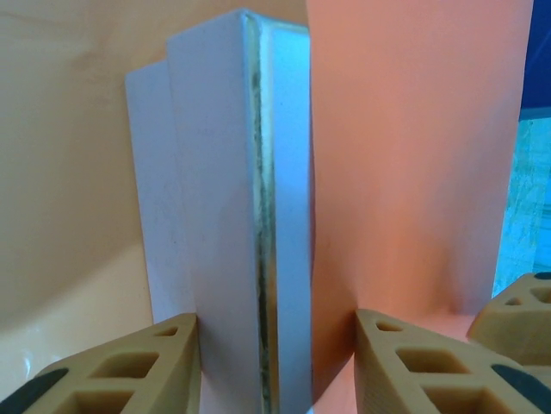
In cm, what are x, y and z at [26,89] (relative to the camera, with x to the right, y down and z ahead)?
(-6.7, -3.1, 9.0)

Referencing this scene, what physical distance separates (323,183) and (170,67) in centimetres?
4.2

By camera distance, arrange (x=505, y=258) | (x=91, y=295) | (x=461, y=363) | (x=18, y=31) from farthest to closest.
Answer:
(x=505, y=258) > (x=91, y=295) > (x=18, y=31) > (x=461, y=363)

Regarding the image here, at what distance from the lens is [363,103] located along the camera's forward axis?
85 mm

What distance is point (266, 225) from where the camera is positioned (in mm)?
66

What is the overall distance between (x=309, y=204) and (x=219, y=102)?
0.03m

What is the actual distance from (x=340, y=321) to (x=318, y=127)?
51 millimetres

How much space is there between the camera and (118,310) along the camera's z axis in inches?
4.62

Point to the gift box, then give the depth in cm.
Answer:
[224, 216], 7.0 cm

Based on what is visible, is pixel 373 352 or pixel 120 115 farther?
pixel 120 115

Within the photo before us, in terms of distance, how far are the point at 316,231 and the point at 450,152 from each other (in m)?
0.07

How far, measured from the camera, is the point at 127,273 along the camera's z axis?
0.12 meters

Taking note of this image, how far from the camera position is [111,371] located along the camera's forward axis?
0.235ft

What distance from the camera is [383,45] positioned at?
8.7 centimetres

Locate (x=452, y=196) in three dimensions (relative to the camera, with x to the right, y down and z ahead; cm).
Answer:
(6.7, -0.3, 12.4)

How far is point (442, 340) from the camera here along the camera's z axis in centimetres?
7.2

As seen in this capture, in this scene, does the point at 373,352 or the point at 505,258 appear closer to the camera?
the point at 373,352

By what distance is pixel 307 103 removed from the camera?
0.07 metres
